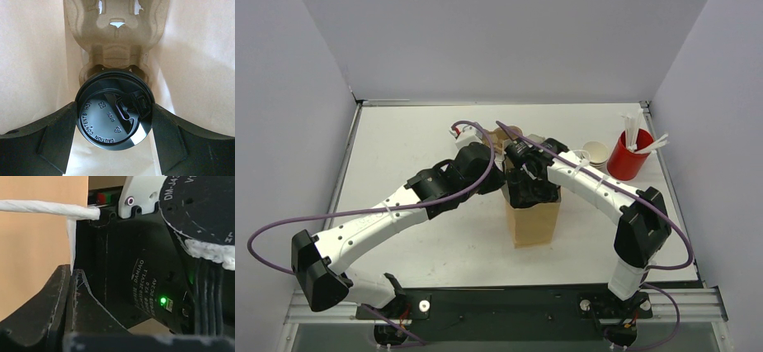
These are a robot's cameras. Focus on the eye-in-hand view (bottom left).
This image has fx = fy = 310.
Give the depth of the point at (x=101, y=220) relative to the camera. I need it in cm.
~18.5 cm.

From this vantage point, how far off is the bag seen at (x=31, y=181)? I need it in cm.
~17.7 cm.

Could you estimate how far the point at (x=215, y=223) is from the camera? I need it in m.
~0.095 m.

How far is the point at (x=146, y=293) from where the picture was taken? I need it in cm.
~18.3 cm.

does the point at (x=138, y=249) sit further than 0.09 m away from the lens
Yes.

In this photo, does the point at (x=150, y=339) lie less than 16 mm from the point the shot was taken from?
No.

